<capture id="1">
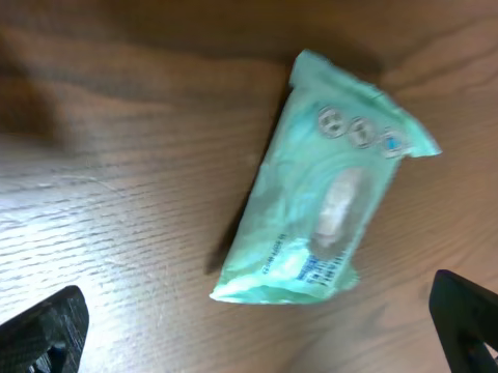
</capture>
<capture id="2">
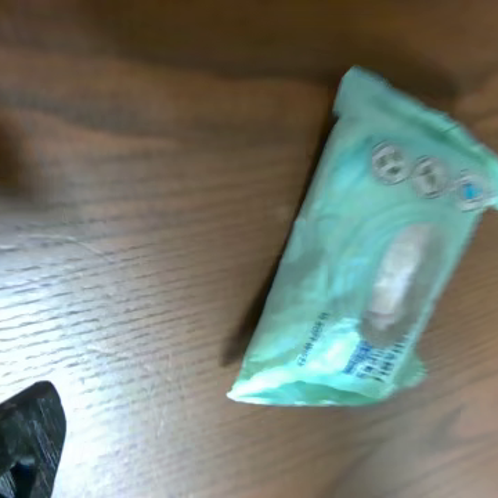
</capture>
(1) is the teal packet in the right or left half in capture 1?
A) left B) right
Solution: B)
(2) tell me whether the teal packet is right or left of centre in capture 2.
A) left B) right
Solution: B)
